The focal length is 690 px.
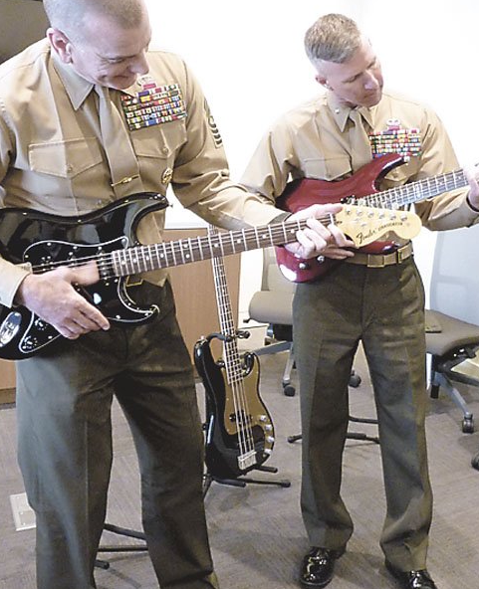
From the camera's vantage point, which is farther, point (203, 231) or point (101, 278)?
point (203, 231)

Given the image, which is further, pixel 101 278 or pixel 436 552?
pixel 436 552

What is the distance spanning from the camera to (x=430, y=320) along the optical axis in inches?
126

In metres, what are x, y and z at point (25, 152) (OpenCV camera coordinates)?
(-0.44, -0.29, 1.41)

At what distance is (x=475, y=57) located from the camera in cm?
347

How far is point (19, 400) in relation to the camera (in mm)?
1571

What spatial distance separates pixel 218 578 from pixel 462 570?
74 cm

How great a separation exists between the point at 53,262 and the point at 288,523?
4.40ft

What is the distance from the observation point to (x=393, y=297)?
1869 millimetres

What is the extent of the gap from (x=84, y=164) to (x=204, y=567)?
107cm

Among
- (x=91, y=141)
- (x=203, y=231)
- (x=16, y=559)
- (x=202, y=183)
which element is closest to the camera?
(x=91, y=141)

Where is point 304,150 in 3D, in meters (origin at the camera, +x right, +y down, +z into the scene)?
(0.18, -0.40, 1.89)

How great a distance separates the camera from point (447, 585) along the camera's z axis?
203cm

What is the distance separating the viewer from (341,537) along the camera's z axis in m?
2.06

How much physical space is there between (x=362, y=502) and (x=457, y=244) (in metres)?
1.51

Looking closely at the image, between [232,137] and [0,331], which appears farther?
[232,137]

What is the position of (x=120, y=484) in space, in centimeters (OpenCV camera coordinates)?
(-45, 72, 262)

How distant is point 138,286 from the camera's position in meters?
1.56

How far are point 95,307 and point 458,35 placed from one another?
2899 mm

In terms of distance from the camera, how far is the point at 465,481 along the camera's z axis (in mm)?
2654

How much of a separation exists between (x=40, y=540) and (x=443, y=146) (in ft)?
4.75

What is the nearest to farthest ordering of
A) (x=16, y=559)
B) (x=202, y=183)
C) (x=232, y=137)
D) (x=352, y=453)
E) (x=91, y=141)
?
(x=91, y=141) < (x=202, y=183) < (x=16, y=559) < (x=352, y=453) < (x=232, y=137)

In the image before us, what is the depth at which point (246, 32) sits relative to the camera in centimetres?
399
